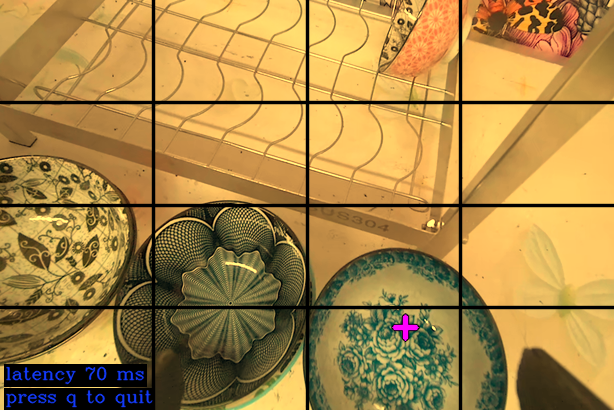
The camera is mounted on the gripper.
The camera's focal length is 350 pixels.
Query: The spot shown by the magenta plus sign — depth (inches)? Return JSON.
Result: {"answer_in": 9.9}
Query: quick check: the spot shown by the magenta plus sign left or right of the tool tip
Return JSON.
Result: {"answer": "right"}
